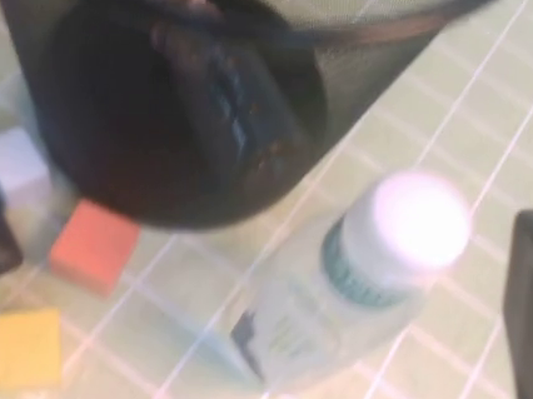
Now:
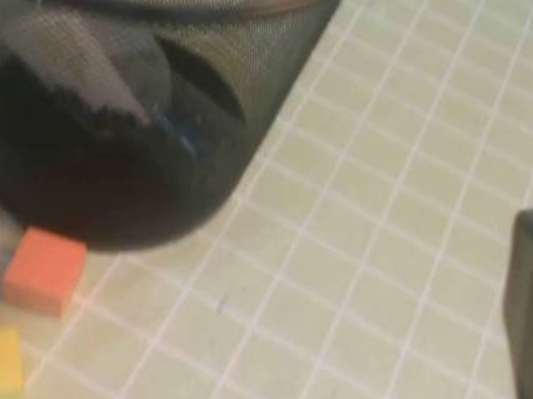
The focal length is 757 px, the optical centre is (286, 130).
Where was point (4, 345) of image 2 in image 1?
[43, 330]
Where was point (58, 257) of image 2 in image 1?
[109, 235]
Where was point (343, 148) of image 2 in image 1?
[430, 137]
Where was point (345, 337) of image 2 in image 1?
[409, 355]
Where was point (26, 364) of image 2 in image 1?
[66, 344]
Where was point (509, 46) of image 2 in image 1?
out of view
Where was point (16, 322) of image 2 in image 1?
[60, 296]
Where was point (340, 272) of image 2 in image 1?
hidden
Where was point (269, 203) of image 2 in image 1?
[342, 192]
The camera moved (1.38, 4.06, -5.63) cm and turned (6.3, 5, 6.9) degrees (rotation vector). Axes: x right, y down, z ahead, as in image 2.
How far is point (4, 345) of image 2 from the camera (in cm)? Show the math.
Same point in image 1: (43, 330)
Lens distortion: small
Corrected for the turn = (43, 330) rotated by (-6.3, -5, -6.9) degrees = (-10, 465)
Parallax in y = 465 − 345 = 120 px
Pixels from centre = 465 − 130 = 335 px
Depth = (focal length × move down − pixels from centre × move ahead) ÷ parallax = (757 × 4.06 − 335 × (-5.63)) ÷ 120 = (3073.42 − (-1886.05)) ÷ 120 = 4959.47 ÷ 120 = 41.3 cm
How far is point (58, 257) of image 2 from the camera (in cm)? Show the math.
Same point in image 1: (109, 235)
Lens distortion: small
Corrected for the turn = (109, 235) rotated by (-6.3, -5, -6.9) degrees = (53, 351)
Parallax in y = 351 − 257 = 94 px
Pixels from centre = 351 − 130 = 221 px
Depth = (focal length × move down − pixels from centre × move ahead) ÷ parallax = (757 × 4.06 − 221 × (-5.63)) ÷ 94 = (3073.42 − (-1244.23)) ÷ 94 = 4317.65 ÷ 94 = 45.9 cm
